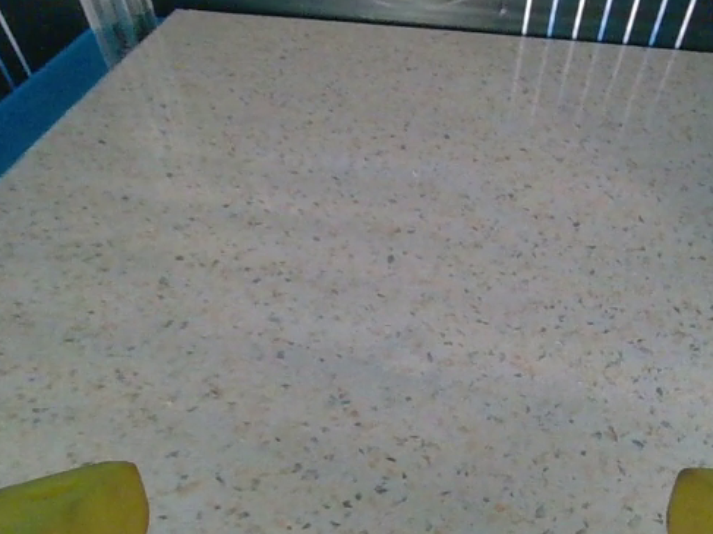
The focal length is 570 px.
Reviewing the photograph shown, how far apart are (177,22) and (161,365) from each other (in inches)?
12.77

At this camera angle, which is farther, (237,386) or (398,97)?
(398,97)

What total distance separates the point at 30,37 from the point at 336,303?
325 mm

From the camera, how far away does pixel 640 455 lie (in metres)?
0.192

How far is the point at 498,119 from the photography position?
34.4 centimetres

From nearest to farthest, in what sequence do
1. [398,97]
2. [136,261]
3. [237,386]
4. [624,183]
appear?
[237,386] → [136,261] → [624,183] → [398,97]

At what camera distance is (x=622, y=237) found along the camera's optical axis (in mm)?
268

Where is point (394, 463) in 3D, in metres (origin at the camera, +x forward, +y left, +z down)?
(0.196, -0.013, 0.069)

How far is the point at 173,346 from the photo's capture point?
238 mm

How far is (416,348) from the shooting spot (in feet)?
0.754

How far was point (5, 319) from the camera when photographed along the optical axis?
25.3cm

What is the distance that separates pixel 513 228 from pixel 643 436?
11.6cm

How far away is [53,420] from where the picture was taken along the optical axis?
0.217 metres

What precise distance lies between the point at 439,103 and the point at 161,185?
17.3 cm

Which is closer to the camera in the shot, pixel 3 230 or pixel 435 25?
pixel 3 230

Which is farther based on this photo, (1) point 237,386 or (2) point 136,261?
(2) point 136,261

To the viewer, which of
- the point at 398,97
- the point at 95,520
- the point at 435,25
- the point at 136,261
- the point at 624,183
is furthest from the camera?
the point at 435,25

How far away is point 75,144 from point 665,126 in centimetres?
34.9

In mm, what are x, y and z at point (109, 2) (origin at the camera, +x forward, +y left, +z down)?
(462, 192, -205)

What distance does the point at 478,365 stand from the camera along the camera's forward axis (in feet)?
0.729

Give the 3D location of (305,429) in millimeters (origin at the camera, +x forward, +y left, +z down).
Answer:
(208, 19, 59)

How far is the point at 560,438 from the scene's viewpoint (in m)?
0.199

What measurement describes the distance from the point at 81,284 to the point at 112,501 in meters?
0.201
